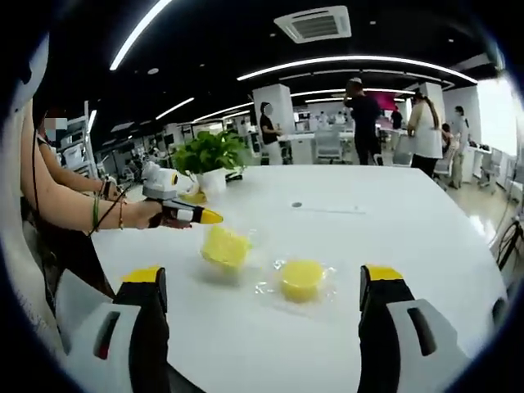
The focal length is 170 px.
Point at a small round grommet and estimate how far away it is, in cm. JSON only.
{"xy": [296, 205], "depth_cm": 61.7}
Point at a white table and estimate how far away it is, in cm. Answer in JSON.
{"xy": [409, 229], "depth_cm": 34.5}
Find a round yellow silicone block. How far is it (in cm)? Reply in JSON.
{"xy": [301, 278], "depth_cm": 26.8}
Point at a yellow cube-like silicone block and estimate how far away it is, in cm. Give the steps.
Pixel: (225, 246)
Opposite edges: (204, 239), (246, 257)
Size in the image = sqrt((246 - 204)**2 + (257 - 239)**2) = 46 px
Actual size ~ 9.7 cm
Depth = focal length * actual size / size in the image = 170 * 9.7 / 46 = 35.8 cm
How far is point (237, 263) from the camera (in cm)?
33.7
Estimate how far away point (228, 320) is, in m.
0.238
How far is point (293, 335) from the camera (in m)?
0.198
